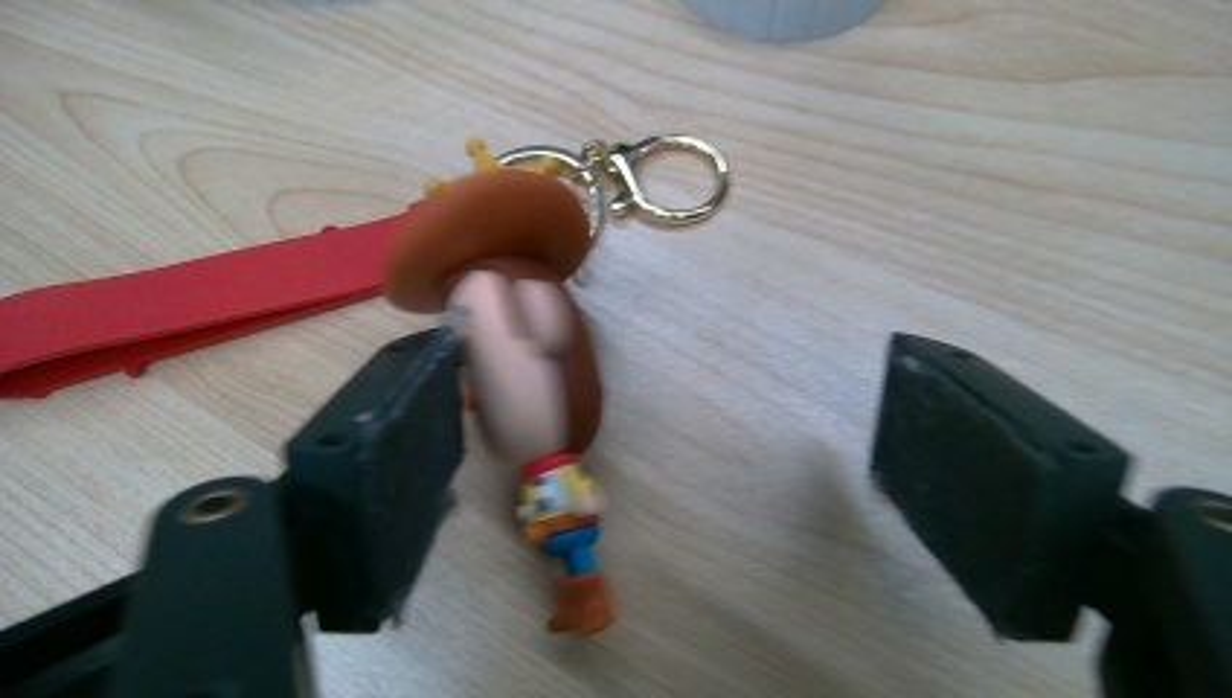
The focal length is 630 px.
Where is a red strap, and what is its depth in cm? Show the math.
Pixel: (88, 330)
Edges: (192, 262), (209, 345)
Size in the image = sqrt((209 - 192)^2 + (345 - 262)^2) = 85 px
Actual size: about 1.7 cm
Distance = focal length * actual size / size in the image = 630 * 1.7 / 85 = 12.6 cm
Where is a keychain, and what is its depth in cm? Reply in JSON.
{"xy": [495, 242], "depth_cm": 9.1}
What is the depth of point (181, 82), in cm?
16.4
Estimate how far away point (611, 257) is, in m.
0.134
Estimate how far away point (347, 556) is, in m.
0.065
